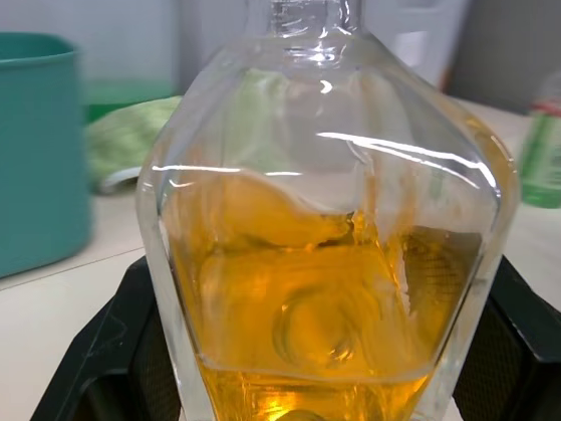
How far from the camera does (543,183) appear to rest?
0.414m

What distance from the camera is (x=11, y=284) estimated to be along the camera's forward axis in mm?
275

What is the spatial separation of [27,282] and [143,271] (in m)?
0.263

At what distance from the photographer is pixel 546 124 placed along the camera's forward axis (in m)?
0.393

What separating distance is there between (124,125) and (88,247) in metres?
0.147

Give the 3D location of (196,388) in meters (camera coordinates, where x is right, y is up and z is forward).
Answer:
(-0.014, -0.030, 0.067)

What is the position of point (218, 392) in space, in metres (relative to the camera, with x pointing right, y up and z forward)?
(-0.011, -0.031, 0.067)

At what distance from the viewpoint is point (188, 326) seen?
0.067 meters

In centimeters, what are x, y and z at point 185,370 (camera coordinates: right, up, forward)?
(-1.6, -2.7, 6.7)

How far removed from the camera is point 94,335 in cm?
6.2

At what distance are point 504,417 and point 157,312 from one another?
6.0 cm

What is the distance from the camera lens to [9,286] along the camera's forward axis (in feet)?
0.896

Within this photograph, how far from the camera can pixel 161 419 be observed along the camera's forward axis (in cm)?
6.5

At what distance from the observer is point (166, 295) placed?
0.067 metres

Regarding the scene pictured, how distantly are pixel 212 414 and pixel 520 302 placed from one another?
0.056 metres

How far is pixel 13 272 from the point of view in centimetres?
27.5
